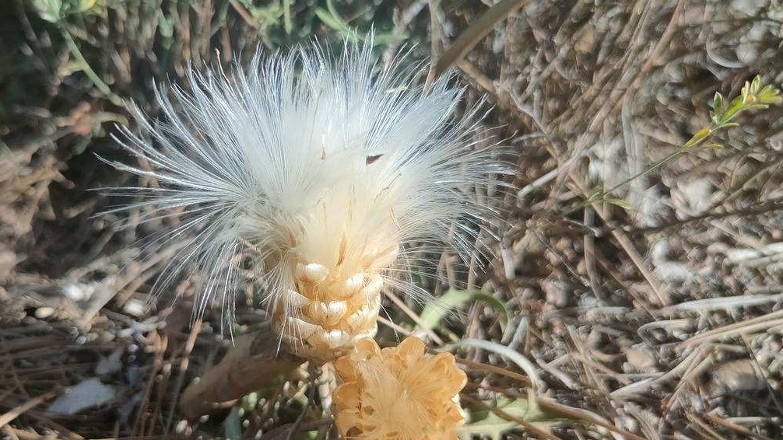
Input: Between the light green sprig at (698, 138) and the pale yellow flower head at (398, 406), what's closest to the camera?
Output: The pale yellow flower head.
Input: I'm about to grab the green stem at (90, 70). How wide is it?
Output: 0.2 centimetres.
